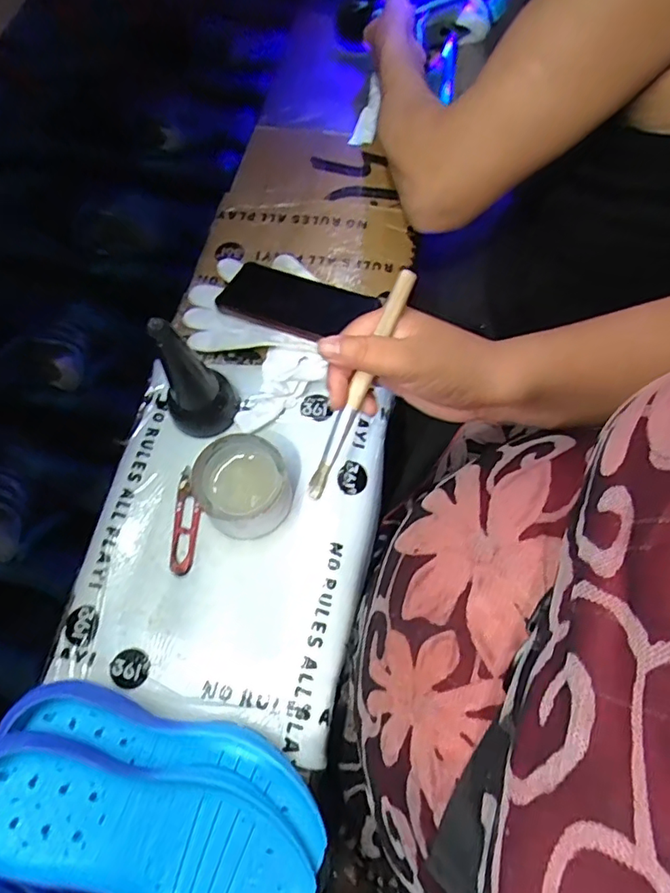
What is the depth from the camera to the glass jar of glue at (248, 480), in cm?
48.7
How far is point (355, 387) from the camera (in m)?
0.34
